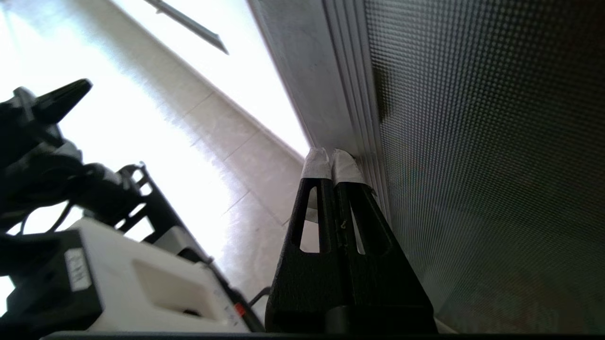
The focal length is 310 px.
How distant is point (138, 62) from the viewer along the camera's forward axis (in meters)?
2.804

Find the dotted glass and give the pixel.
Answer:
(496,142)

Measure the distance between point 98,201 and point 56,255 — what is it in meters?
0.338

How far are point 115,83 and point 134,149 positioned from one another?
97.4 cm

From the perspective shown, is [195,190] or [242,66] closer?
[242,66]

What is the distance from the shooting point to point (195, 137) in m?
2.064

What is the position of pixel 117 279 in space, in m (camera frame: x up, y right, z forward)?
(-0.096, -0.165, 0.268)

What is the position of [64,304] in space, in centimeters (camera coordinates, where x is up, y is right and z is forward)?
(-9.6, -17.2, 21.7)

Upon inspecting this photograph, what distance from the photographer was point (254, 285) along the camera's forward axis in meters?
1.398

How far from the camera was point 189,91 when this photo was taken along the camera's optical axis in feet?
7.730

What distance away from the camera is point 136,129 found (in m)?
2.338

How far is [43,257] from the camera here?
9.73 inches

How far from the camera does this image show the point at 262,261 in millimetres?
1446

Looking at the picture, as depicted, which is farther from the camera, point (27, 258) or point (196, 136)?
point (196, 136)

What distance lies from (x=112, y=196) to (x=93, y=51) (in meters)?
3.438

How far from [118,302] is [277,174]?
4.678ft

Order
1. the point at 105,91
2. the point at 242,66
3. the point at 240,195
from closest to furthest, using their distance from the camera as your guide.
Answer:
the point at 242,66 < the point at 240,195 < the point at 105,91

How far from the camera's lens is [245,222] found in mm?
1589
